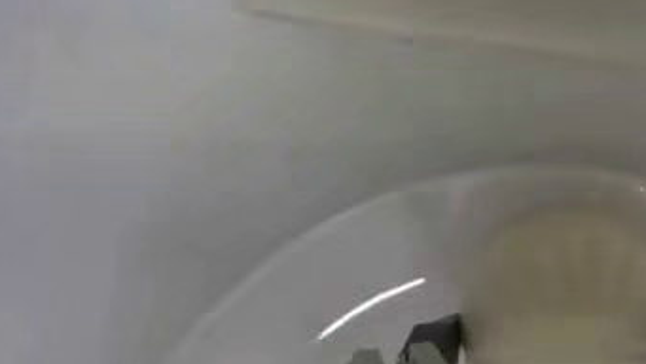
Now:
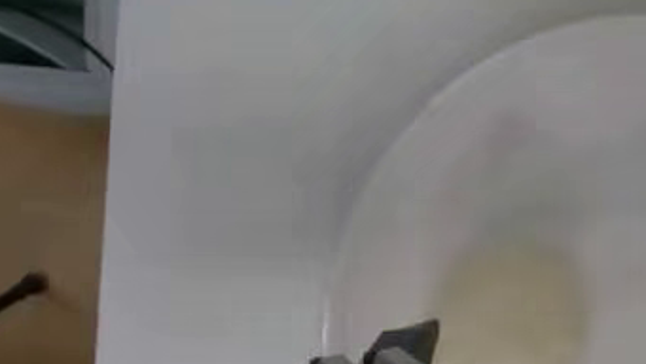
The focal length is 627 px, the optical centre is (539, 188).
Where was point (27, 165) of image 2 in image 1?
out of view
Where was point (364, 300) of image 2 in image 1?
out of view
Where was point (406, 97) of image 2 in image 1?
[197, 286]
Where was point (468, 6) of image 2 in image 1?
[272, 161]
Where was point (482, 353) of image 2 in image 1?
out of view
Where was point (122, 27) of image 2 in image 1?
out of view
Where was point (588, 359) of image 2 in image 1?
out of view
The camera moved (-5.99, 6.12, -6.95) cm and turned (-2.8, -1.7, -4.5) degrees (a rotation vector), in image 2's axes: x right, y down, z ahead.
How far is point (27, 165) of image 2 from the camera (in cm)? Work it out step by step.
Same point in image 1: out of view, so can't triangulate
Estimated depth ≈ 94.8 cm
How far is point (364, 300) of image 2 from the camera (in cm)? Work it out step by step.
Same point in image 1: out of view, so can't triangulate
Estimated depth ≈ 30.1 cm
